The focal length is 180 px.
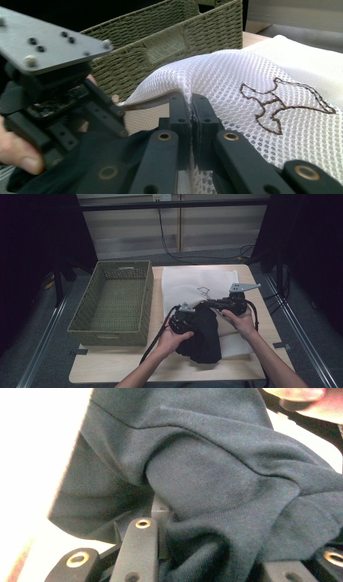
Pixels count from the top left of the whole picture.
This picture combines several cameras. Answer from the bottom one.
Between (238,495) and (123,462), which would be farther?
(123,462)

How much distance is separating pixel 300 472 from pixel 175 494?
51 mm

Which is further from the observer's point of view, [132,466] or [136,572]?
[132,466]

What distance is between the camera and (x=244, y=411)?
3.86 inches

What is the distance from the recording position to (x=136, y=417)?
0.296 feet

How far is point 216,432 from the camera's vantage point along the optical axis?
77mm

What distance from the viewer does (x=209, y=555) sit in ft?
0.205

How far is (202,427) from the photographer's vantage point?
78 mm

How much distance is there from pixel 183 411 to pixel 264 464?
0.043 meters

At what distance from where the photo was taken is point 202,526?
0.219 ft

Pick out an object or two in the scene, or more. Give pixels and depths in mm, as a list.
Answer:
- dark cloth [210,494]: 73 mm

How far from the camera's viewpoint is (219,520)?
64mm

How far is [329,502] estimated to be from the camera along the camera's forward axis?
0.212 feet

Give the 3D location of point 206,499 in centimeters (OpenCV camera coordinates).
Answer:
(1.5, 0.6, 7.3)

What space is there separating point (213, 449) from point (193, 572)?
5.0 cm

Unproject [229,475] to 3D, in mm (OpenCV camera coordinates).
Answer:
(23, -4, 71)

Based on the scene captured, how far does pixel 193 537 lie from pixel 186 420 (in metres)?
0.051
